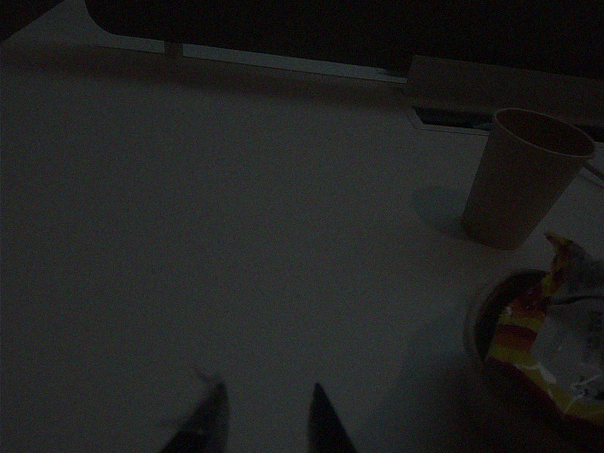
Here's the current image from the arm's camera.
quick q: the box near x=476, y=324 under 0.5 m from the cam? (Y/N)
Y.

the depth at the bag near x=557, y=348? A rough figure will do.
0.16 m.

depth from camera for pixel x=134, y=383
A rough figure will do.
0.22 m.

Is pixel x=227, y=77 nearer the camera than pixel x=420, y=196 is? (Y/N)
N.

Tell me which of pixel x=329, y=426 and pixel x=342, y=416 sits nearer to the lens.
Pixel x=329, y=426.

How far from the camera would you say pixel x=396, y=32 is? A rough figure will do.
0.58 m.

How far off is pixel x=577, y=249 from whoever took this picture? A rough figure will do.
0.22 m.

